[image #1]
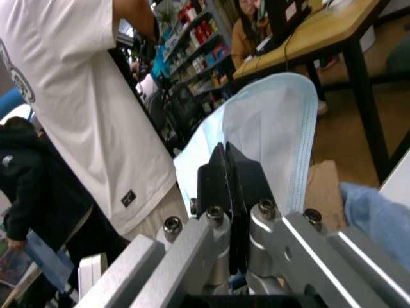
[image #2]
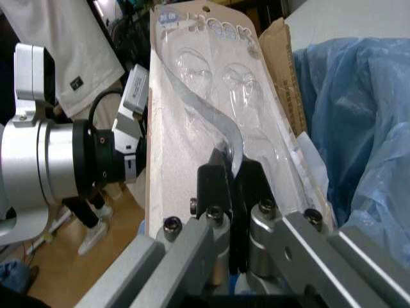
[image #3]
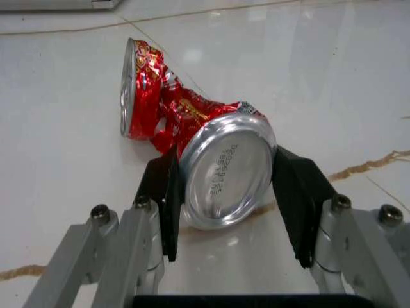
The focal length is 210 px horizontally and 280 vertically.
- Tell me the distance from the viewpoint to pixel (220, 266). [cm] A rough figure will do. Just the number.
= 11
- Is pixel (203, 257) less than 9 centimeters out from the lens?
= nope
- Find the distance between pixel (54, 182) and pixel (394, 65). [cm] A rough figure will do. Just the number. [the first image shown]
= 246
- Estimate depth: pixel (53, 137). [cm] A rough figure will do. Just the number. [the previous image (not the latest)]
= 20
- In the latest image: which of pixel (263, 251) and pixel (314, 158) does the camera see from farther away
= pixel (314, 158)
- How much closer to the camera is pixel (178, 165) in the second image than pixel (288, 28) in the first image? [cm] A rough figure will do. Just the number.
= 120
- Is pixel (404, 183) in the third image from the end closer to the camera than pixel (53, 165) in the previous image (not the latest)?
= nope
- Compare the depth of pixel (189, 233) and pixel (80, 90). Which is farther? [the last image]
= pixel (80, 90)
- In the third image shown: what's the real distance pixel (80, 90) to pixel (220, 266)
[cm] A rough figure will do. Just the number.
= 20
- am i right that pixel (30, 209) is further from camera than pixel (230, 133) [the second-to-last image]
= yep
